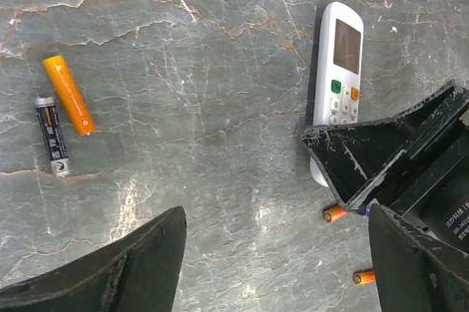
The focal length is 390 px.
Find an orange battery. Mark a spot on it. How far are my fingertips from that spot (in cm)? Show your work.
Where the fingertips would meet: at (275, 218), depth ≈ 14.9 cm
Orange battery: at (57, 67), depth ≈ 20.3 cm
Forward = object depth - fingertip depth = 20.3 - 14.9 = 5.4 cm
Right of the fingertips ≈ -11.5 cm
Down from the fingertips ≈ -7.2 cm
Straight-line distance = √(forward² + right² + down²) = √(5.4² + (-11.5)² + (-7.2)²) = 14.6 cm
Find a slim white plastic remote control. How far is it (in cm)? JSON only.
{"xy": [342, 26], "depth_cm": 31.3}
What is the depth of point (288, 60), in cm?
30.5
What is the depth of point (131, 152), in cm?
23.8
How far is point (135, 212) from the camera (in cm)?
24.1
